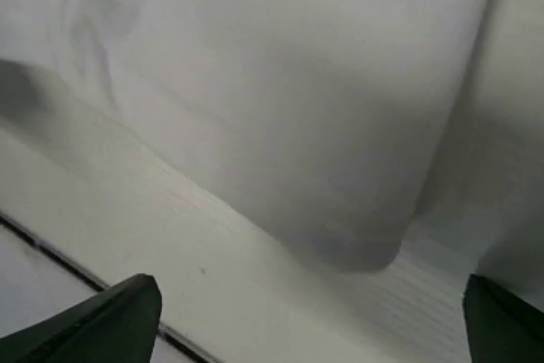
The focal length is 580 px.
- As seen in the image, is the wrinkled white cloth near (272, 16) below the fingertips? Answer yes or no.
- No.
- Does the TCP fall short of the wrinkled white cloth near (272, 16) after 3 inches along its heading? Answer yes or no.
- No.
